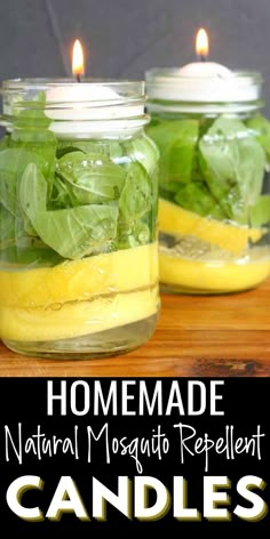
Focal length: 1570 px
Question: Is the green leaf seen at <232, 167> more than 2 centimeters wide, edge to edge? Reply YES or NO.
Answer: YES

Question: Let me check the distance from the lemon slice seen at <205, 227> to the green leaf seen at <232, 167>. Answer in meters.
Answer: 0.045

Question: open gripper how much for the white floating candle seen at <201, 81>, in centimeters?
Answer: 7.4

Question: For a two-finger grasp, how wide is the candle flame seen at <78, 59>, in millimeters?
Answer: 6

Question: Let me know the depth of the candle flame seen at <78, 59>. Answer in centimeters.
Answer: 98.9

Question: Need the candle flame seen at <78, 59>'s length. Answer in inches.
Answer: 0.9

